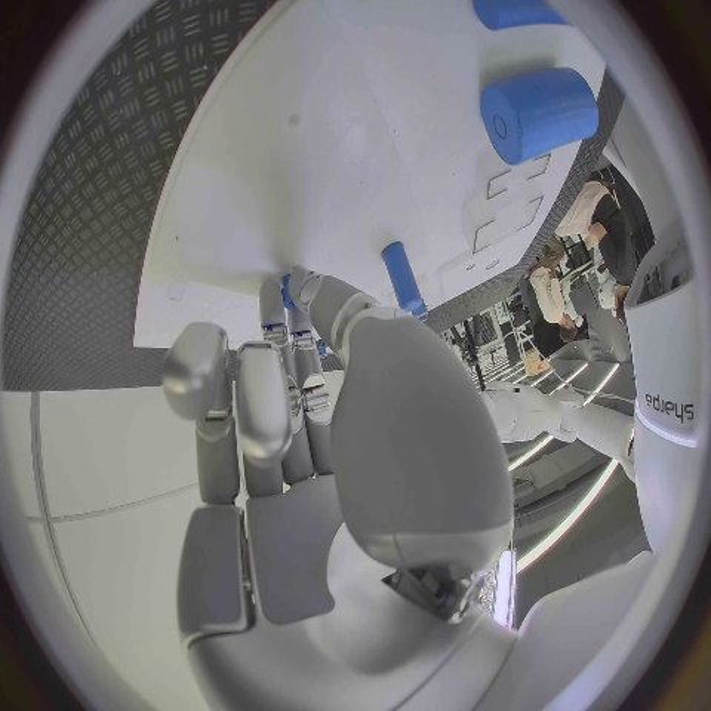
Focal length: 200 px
1. I want to know how far point (206, 233) is from the camera. [mm] Number only.
78
2. How far is the small blue peg @ (402, 277) beyond point (271, 150) as seen from the camera (mm)? Number only.
64
3. What depth would a depth sensor at the camera report for point (393, 179) (mm)? Number only.
91
4. What distance separates point (182, 219) from the camera (mm)? Number only.
65
5. camera to point (501, 270) distance pls
[mm] Number only.
272
